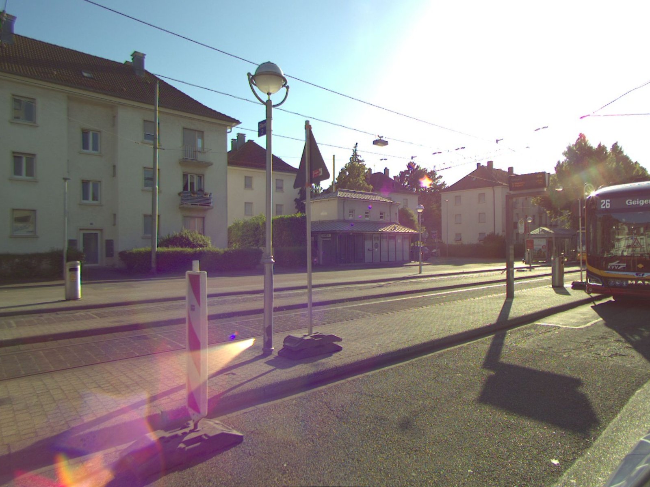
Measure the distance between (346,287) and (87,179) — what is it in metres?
18.4

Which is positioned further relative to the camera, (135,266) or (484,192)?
(484,192)

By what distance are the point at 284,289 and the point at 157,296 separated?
175 inches

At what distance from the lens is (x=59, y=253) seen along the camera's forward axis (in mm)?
19115

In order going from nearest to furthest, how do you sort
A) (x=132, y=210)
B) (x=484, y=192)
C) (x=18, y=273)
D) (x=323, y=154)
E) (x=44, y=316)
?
(x=323, y=154), (x=44, y=316), (x=18, y=273), (x=132, y=210), (x=484, y=192)

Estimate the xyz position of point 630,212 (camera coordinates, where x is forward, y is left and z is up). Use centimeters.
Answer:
(1022, -781, 77)

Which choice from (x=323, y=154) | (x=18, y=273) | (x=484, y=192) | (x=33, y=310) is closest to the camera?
(x=323, y=154)

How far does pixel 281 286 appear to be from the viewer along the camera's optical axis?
1467cm

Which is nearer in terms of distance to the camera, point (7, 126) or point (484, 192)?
point (7, 126)

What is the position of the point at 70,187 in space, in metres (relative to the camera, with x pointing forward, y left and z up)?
(23.31, 14.60, 3.11)

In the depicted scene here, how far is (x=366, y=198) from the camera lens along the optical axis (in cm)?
3526

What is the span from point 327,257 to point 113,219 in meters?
15.4

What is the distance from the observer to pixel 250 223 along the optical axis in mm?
33215

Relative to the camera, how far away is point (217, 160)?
28.5 metres

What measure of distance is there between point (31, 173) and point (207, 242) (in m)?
9.76

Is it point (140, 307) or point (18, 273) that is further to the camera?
point (18, 273)

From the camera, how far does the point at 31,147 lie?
70.9ft

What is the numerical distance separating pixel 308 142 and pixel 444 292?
920cm

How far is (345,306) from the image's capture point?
1012 cm

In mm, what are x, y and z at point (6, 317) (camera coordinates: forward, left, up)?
(9224, 7196, -1611)

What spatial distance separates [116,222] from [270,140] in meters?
22.5

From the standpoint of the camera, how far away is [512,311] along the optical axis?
27.5 ft

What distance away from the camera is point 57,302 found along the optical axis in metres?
10.6
